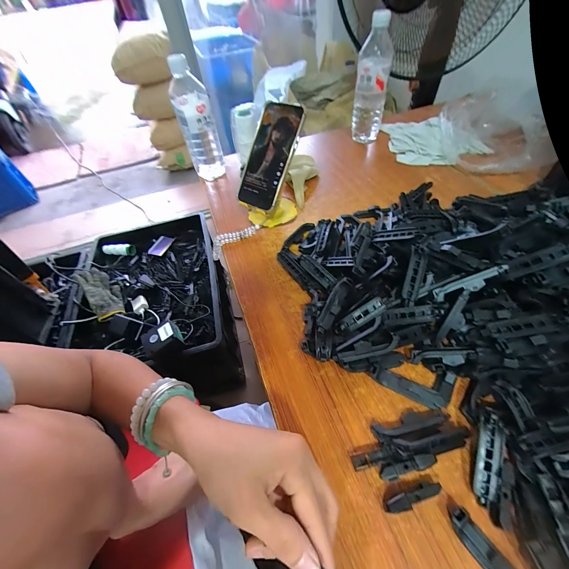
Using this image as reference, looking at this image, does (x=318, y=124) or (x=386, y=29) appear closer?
(x=386, y=29)

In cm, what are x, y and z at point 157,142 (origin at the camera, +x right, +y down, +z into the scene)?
(-87.8, -98.6, 182.1)

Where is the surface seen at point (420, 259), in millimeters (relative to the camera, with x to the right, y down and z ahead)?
(160, -30, 309)

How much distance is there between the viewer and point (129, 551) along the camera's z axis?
1.211 ft

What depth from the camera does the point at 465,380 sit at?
0.283 metres

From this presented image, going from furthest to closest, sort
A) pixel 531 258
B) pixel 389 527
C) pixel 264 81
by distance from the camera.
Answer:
pixel 264 81
pixel 531 258
pixel 389 527

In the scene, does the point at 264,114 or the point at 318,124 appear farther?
the point at 318,124

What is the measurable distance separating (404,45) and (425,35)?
0.278 ft

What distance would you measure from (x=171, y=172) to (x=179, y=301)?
1.402m

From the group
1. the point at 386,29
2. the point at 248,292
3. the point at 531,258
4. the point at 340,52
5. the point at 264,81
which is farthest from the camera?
the point at 340,52

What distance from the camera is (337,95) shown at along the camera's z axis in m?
0.940

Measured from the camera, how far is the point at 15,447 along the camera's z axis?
14.4 centimetres

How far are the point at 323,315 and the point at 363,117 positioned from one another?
56.6 centimetres

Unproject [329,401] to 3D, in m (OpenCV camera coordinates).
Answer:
(0.049, 0.126, 0.283)

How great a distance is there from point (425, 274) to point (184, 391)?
29.0cm

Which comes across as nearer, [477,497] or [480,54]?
[477,497]

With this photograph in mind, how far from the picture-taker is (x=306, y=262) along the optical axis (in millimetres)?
366

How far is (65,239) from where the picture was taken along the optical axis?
60.69 inches

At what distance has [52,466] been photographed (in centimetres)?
15.3

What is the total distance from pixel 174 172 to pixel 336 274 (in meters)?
1.868

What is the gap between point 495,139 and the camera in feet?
1.973

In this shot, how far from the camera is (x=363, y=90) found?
23.26 inches

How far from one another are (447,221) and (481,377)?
0.192m
